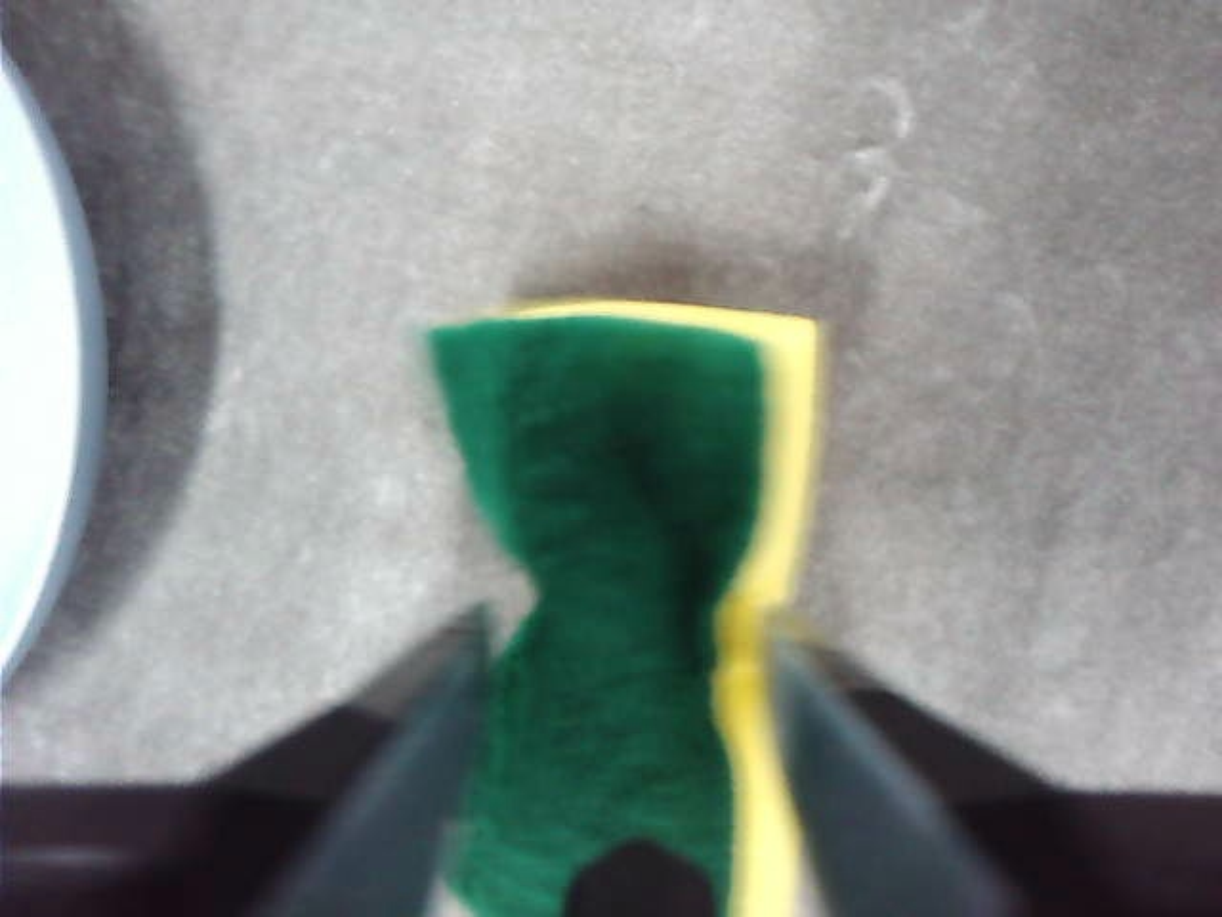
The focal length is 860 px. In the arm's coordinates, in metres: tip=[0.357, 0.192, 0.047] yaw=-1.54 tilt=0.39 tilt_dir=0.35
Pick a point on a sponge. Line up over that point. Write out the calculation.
Sponge: pixel (638, 438)
Where the gripper would land: (632, 611)
Error right in the picture ≈ 0.001 m
Error up in the picture ≈ 0.028 m
Picture right, in the arm's axes = (cos(yaw), sin(yaw)) = (cos(-1.54), sin(-1.54)) = (0.031, -1.000)
Picture up, in the arm's axes = (-sin(yaw), cos(yaw)) = (1.000, 0.031)
Move = error right · picture right + error up · picture up = 0.001 · (0.031, -1.000) + 0.028 · (1.000, 0.031) = (0.028, 0.000) m
New position = tip + move = (0.357, 0.192) + (0.028, 0.000) = (0.385, 0.192) m
Distance to move = √(0.028² + 0.000²) = 0.028 m
Lined up to begin with (within 0.02 m)? 0.028 ≥ 0.02, so no
